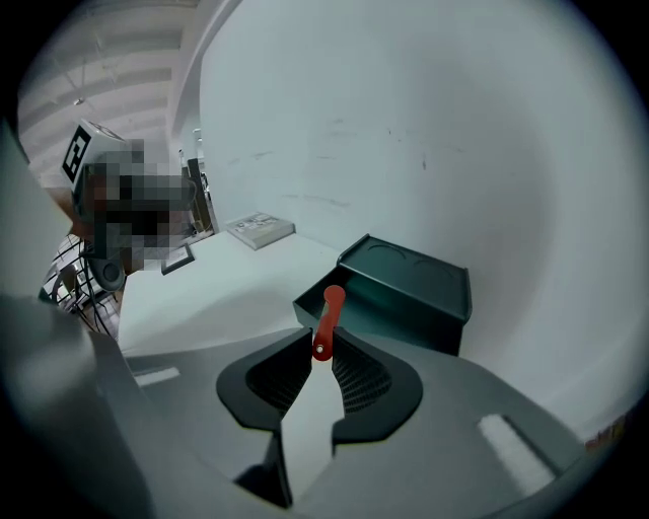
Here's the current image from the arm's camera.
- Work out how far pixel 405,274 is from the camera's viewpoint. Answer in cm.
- 26.5 cm.
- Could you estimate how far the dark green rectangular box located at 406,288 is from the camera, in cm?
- 23.7 cm.
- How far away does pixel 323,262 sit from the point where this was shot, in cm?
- 41.9 cm.
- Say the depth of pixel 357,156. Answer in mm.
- 310 mm.
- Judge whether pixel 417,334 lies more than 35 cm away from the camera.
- No.
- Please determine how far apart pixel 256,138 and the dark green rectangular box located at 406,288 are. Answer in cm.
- 70.0 cm.
